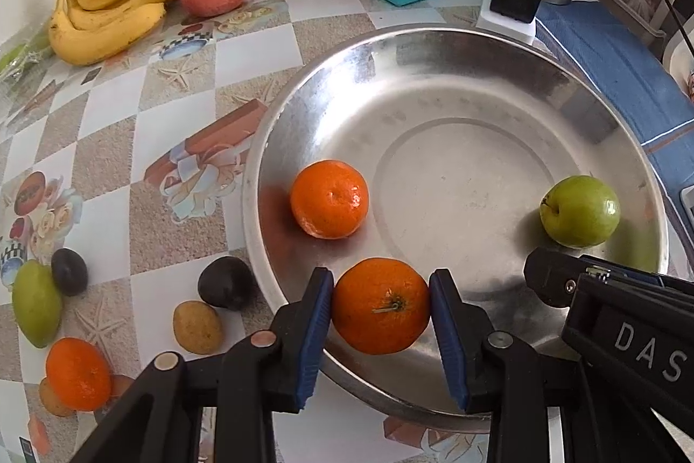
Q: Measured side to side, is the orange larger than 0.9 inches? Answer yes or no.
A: Yes.
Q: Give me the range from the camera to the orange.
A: Roughly 5.6 inches.
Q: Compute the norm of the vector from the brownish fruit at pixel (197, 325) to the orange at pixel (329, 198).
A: Roughly 3.2 inches.
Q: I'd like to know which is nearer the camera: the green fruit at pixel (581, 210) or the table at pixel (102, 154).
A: The green fruit.
